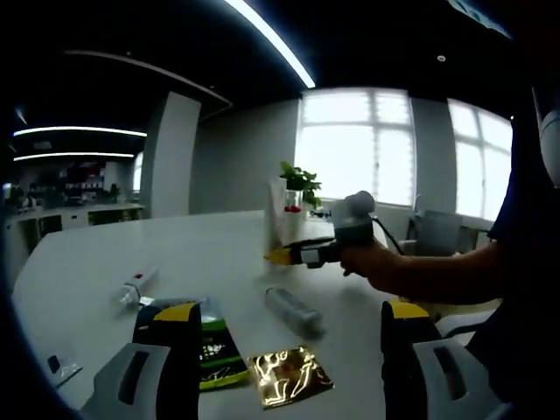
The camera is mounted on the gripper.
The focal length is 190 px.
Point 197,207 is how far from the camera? ~3.273 m
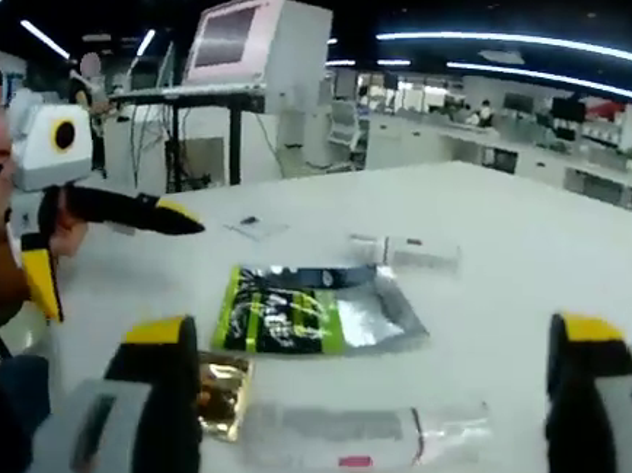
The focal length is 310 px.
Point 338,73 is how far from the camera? ~4.633 m
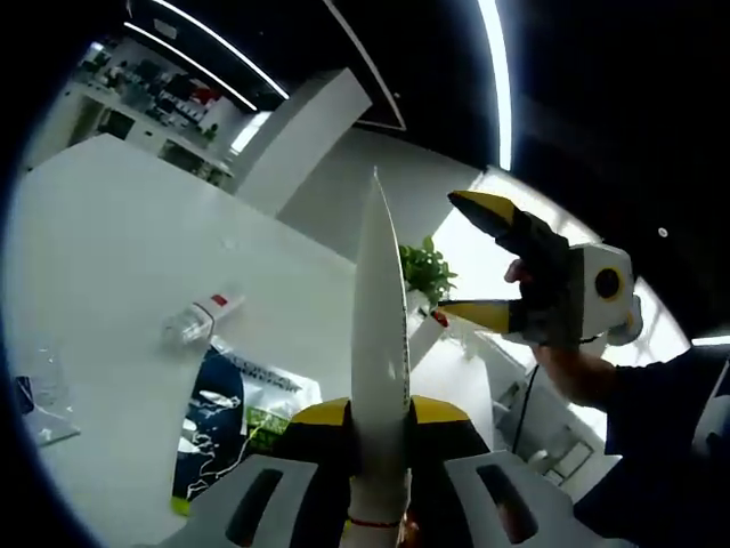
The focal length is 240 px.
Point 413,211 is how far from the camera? ~2.677 m
